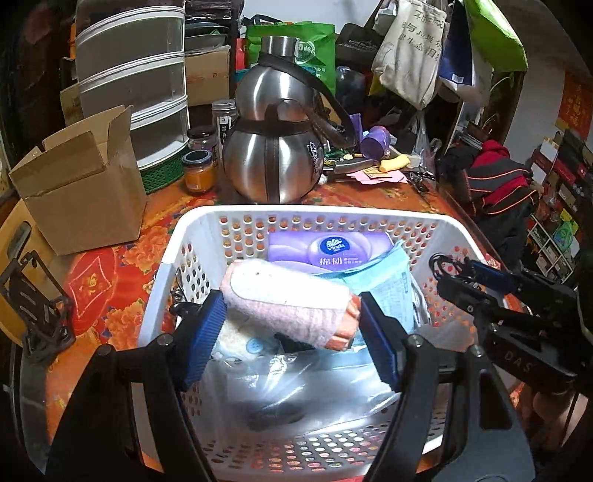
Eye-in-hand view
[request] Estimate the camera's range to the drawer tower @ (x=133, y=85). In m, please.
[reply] 0.257 m or so.
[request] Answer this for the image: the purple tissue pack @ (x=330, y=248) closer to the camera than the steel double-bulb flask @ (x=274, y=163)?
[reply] Yes.
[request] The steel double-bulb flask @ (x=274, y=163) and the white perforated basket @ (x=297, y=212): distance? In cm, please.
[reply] It's about 12.2 cm.
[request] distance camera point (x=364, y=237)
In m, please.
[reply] It's about 0.210 m away.
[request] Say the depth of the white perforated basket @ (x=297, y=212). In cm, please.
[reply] Somewhere near 21.1 cm.
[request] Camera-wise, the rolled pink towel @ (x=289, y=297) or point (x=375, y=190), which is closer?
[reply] Should be the rolled pink towel @ (x=289, y=297).
